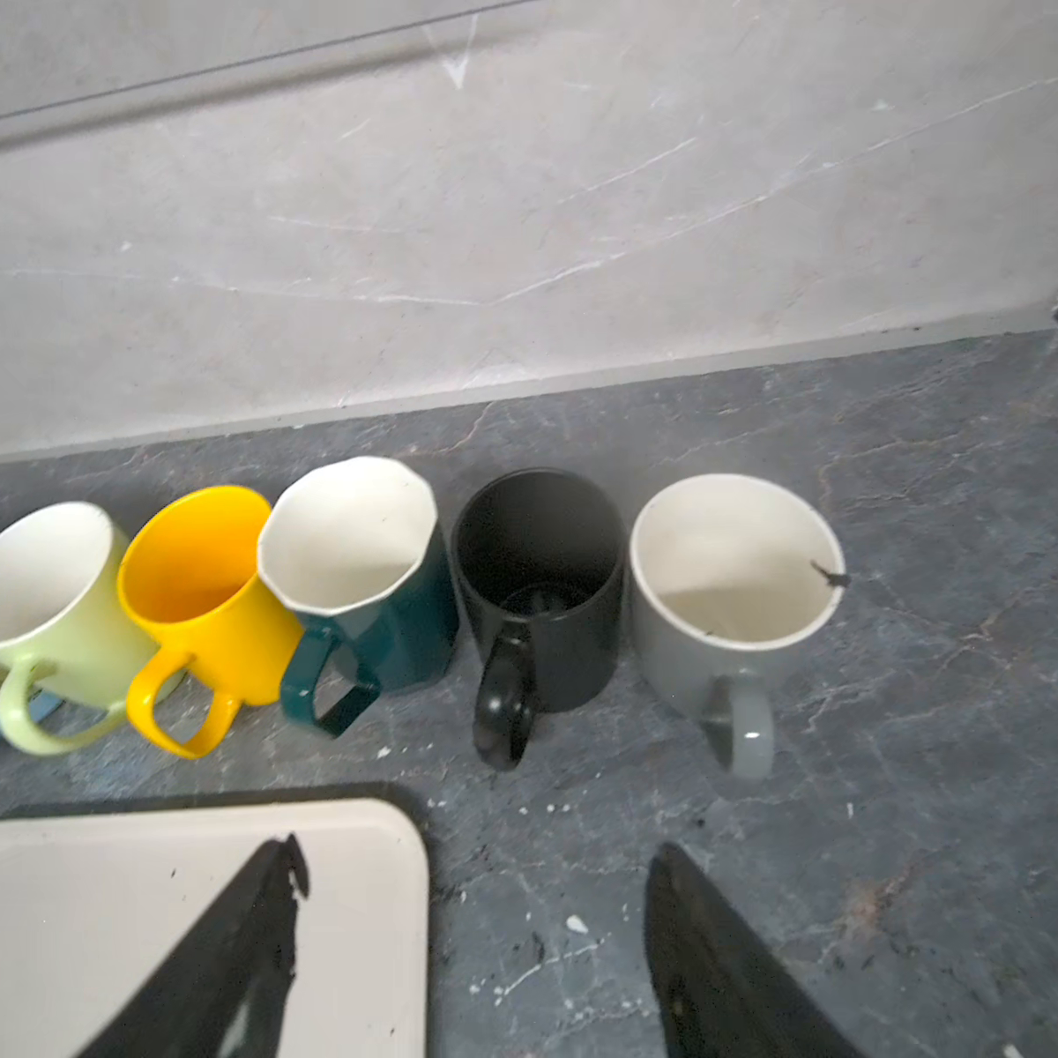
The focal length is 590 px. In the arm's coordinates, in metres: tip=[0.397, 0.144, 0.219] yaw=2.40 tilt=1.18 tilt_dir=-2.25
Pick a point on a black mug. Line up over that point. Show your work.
Black mug: pixel (539, 531)
Where the gripper would land: (543, 991)
Offset right in the picture ~ 0.018 m
Offset up in the picture ~ 0.182 m
Picture right, in the arm's axes = (cos(yaw), sin(yaw)) = (cos(2.40), sin(2.40)) = (-0.737, 0.675)
Picture up, in the arm's axes = (-sin(yaw), cos(yaw)) = (-0.675, -0.737)
Move = offset right * picture right + offset up * picture up = 0.018 * (-0.737, 0.675) + 0.182 * (-0.675, -0.737) = (-0.136, -0.122) m
Goal = tip + move = (0.397, 0.144) + (-0.136, -0.122) = (0.261, 0.022) m
Distance to move = sqrt((-0.136)**2 + (-0.122)**2) = 0.183 m
Lined up before the move (within 0.02 m)? 0.183 >= 0.02, so no
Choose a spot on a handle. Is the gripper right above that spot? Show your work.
Handle: pixel (503, 714)
Where the gripper would land: (543, 991)
Offset right in the picture ~ -0.005 m
Offset up in the picture ~ 0.084 m
Picture right, in the arm's axes = (cos(yaw), sin(yaw)) = (cos(2.40), sin(2.40)) = (-0.737, 0.675)
Picture up, in the arm's axes = (-sin(yaw), cos(yaw)) = (-0.675, -0.737)
Move = offset right * picture right + offset up * picture up = -0.005 * (-0.737, 0.675) + 0.084 * (-0.675, -0.737) = (-0.053, -0.065) m
Goal = tip + move = (0.397, 0.144) + (-0.053, -0.065) = (0.344, 0.079) m
Distance to move = sqrt((-0.053)**2 + (-0.065)**2) = 0.084 m
Lined up (within 0.02 m)? 0.084 >= 0.02, so no
